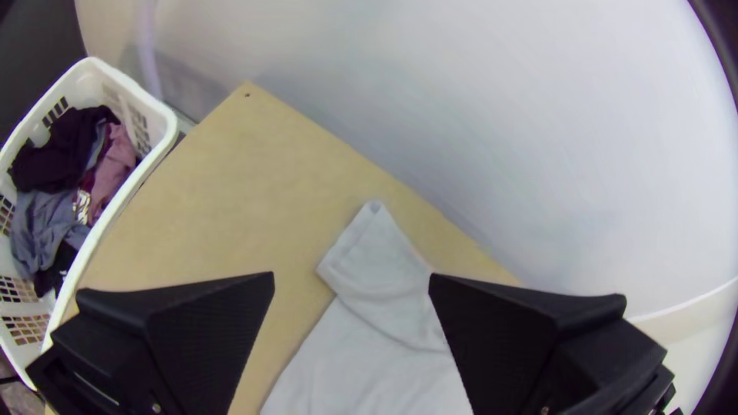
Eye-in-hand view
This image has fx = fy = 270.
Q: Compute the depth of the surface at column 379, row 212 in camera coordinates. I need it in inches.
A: 16.5 in
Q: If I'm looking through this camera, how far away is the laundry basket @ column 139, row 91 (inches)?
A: 12.5 in
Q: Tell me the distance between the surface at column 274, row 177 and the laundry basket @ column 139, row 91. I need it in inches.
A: 12.3 in
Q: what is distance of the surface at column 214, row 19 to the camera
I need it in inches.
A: 14.4 in
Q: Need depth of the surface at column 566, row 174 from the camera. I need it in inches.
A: 13.9 in
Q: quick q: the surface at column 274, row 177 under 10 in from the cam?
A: no
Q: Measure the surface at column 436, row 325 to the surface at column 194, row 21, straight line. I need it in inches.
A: 29.5 in
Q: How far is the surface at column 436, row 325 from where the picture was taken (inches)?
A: 15.4 in
